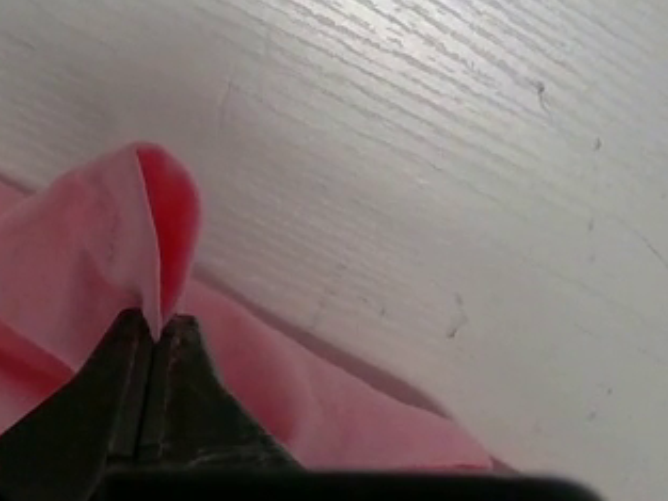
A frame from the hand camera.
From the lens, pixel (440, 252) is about 204mm away.
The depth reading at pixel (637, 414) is 223mm.
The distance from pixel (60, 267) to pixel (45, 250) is 5mm.
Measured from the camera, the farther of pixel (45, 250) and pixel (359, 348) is pixel (359, 348).
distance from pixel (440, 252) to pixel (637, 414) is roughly 67mm
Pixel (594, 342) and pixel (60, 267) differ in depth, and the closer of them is pixel (60, 267).
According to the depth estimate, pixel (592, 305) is 213mm from the camera.
